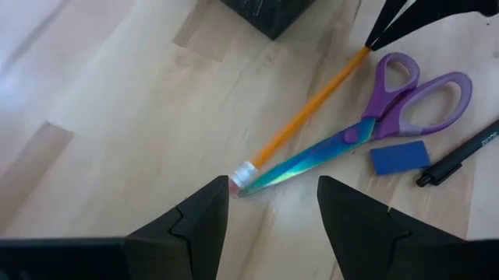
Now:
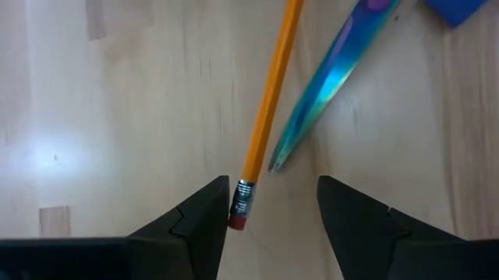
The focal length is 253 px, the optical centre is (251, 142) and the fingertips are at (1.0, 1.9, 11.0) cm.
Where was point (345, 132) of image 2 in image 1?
[291, 200]
